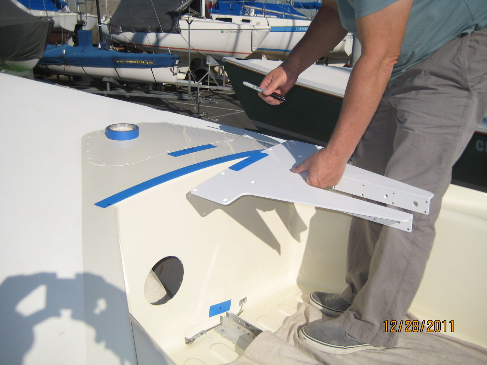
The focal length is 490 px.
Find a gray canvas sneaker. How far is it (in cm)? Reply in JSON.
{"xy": [332, 338], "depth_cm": 145.5}
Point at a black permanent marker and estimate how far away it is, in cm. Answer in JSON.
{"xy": [262, 90], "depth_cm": 158.7}
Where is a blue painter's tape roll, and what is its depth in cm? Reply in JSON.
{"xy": [121, 131], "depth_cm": 150.8}
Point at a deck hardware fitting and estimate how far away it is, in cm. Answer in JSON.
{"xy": [310, 195], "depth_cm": 124.7}
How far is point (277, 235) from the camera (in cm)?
184.6
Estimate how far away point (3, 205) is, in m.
1.185
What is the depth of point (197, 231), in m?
1.517
